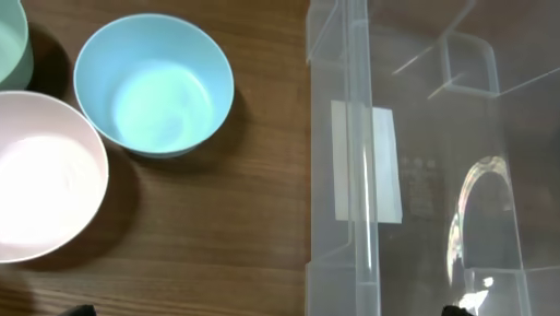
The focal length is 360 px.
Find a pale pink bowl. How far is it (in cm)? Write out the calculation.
Location: (8, 174)
Edge pixels: (14, 91), (14, 261)
Size in pixels = 261 - 91 = 170 px
Physical size ≈ 11.9 cm
Distance from the camera = focal length * physical size / size in pixels = 360 * 11.9 / 170 = 25.2 cm
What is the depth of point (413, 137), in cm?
37.5
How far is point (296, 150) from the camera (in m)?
0.34
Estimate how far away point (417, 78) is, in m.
0.40
